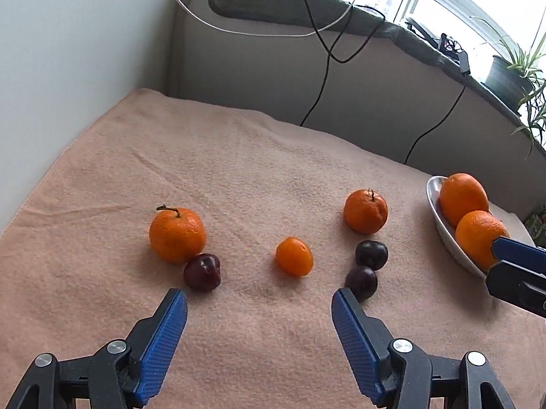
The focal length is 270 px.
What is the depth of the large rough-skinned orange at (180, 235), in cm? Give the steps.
True size ≈ 3.6 cm
Endpoints: (148, 233), (206, 238)
Apparent size = √((206 − 148)² + (238 − 233)²) = 58 px
Distance = focal length × true size ÷ apparent size = 270 × 3.6 ÷ 58 = 16.8 cm
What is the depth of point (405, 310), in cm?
18.9
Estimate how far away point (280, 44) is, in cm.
37.4
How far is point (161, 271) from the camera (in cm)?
16.2
